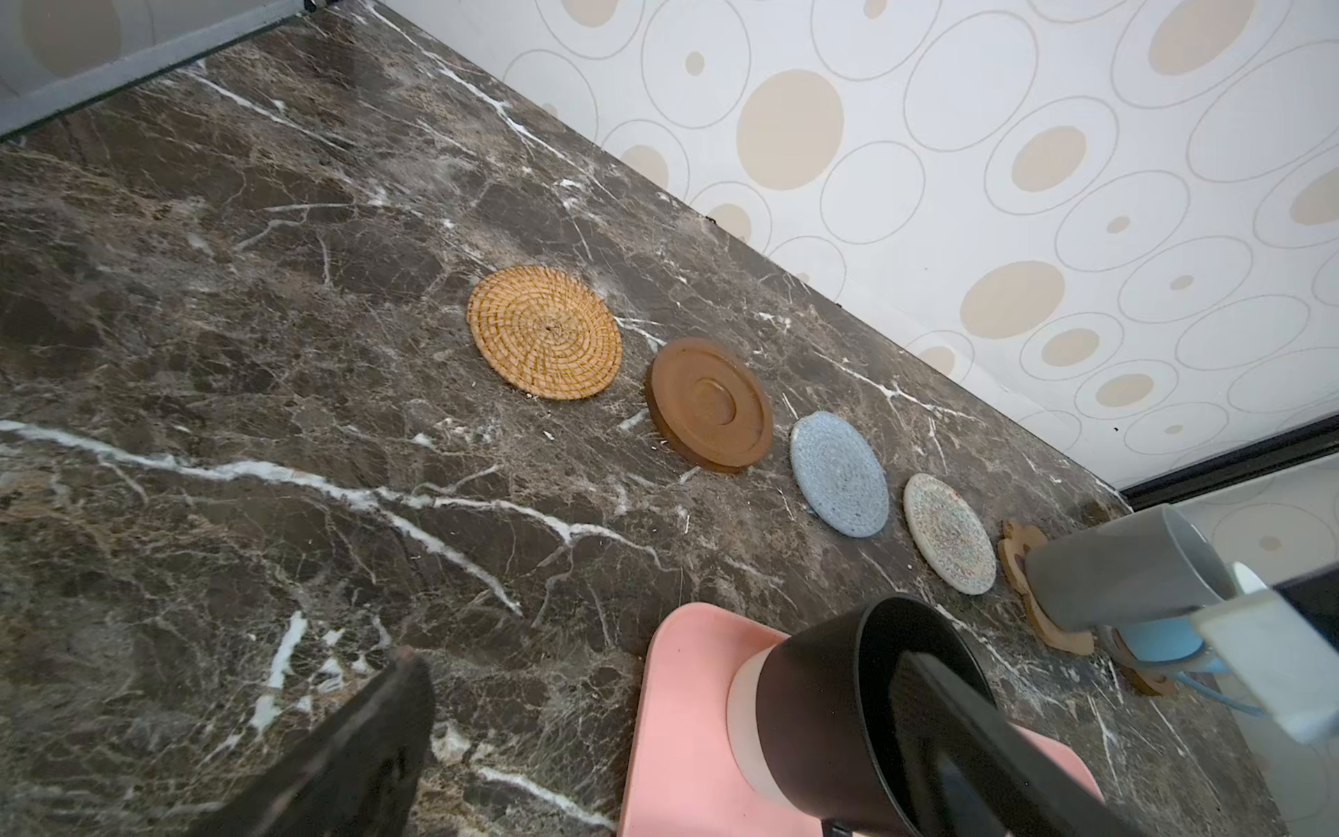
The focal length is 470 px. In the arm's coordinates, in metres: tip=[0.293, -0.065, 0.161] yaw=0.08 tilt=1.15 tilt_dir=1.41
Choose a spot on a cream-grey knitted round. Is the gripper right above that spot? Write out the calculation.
Cream-grey knitted round: pixel (949, 532)
Where the gripper would land: (490, 742)
Error right in the image ≈ 0.374 m
Error up in the image ≈ 0.157 m
Image right, in the arm's axes = (cos(yaw), sin(yaw)) = (cos(0.08), sin(0.08)) = (0.997, 0.080)
Image up, in the arm's axes = (-sin(yaw), cos(yaw)) = (-0.080, 0.997)
Move = error right × image right + error up × image up = 0.374 × (0.997, 0.080) + 0.157 × (-0.080, 0.997) = (0.360, 0.186) m
Target = tip + move = (0.293, -0.065) + (0.360, 0.186) = (0.653, 0.121) m
Distance to move = √(0.360² + 0.186²) = 0.405 m
Lined up (within 0.02 m)? 0.405 ≥ 0.02, so no
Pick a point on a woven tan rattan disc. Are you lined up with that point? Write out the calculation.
Woven tan rattan disc: pixel (545, 342)
Where the gripper would land: (490, 742)
Error right in the image ≈ -0.009 m (measured parallel to the ground, though from here the point appears right of the landing spot)
Error up in the image ≈ 0.211 m
Image right, in the arm's axes = (cos(yaw), sin(yaw)) = (cos(0.08), sin(0.08)) = (0.997, 0.080)
Image up, in the arm's axes = (-sin(yaw), cos(yaw)) = (-0.080, 0.997)
Move = error right × image right + error up × image up = -0.009 × (0.997, 0.080) + 0.211 × (-0.080, 0.997) = (-0.026, 0.210) m
Target = tip + move = (0.293, -0.065) + (-0.026, 0.210) = (0.267, 0.145) m
Distance to move = √((-0.026)² + 0.210²) = 0.212 m
Lined up (within 0.02 m)? 0.212 ≥ 0.02, so no
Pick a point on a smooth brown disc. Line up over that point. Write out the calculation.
Smooth brown disc: pixel (708, 405)
Where the gripper would land: (490, 742)
Error right in the image ≈ 0.119 m
Error up in the image ≈ 0.205 m
Image right, in the arm's axes = (cos(yaw), sin(yaw)) = (cos(0.08), sin(0.08)) = (0.997, 0.080)
Image up, in the arm's axes = (-sin(yaw), cos(yaw)) = (-0.080, 0.997)
Move = error right × image right + error up × image up = 0.119 × (0.997, 0.080) + 0.205 × (-0.080, 0.997) = (0.102, 0.214) m
Target = tip + move = (0.293, -0.065) + (0.102, 0.214) = (0.395, 0.149) m
Distance to move = √(0.102² + 0.214²) = 0.237 m
Already lined up (within 0.02 m)? 0.237 ≥ 0.02, so no
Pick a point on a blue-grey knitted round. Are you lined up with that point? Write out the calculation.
Blue-grey knitted round: pixel (839, 475)
Where the gripper would land: (490, 742)
Error right in the image ≈ 0.246 m
Error up in the image ≈ 0.181 m
Image right, in the arm's axes = (cos(yaw), sin(yaw)) = (cos(0.08), sin(0.08)) = (0.997, 0.080)
Image up, in the arm's axes = (-sin(yaw), cos(yaw)) = (-0.080, 0.997)
Move = error right × image right + error up × image up = 0.246 × (0.997, 0.080) + 0.181 × (-0.080, 0.997) = (0.231, 0.200) m
Target = tip + move = (0.293, -0.065) + (0.231, 0.200) = (0.524, 0.135) m
Distance to move = √(0.231² + 0.200²) = 0.306 m
Lined up (within 0.02 m)? 0.306 ≥ 0.02, so no
